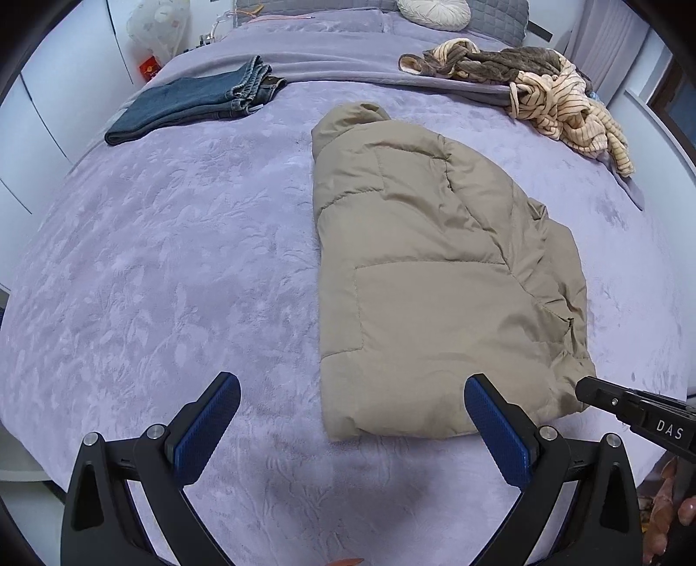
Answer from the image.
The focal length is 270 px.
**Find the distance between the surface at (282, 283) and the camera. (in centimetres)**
28

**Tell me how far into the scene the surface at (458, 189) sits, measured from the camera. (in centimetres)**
22

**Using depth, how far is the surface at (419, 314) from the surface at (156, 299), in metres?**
0.29

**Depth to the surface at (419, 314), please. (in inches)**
7

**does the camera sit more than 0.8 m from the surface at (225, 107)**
No.

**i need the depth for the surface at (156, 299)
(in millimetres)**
264

